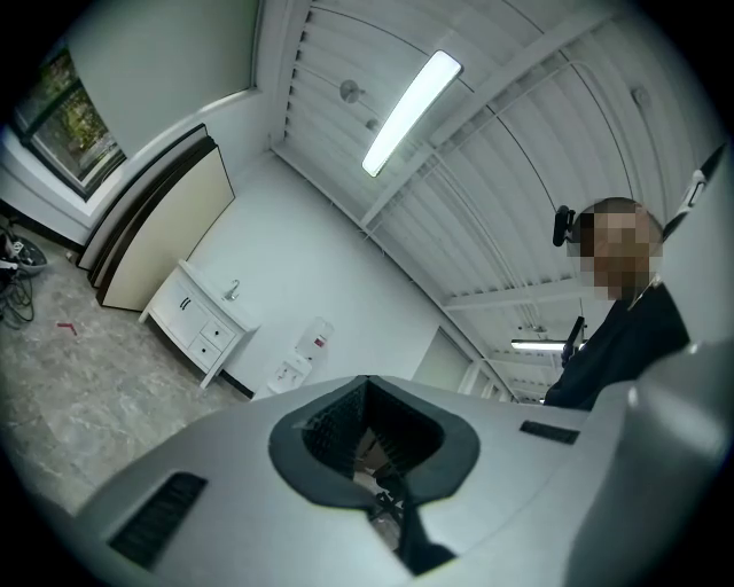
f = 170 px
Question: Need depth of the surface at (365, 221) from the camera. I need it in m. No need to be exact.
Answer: 2.3 m

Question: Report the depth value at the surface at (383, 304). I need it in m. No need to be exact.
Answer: 2.6 m

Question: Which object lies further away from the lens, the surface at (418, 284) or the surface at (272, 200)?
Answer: the surface at (418, 284)

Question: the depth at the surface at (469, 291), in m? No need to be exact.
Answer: 2.4 m

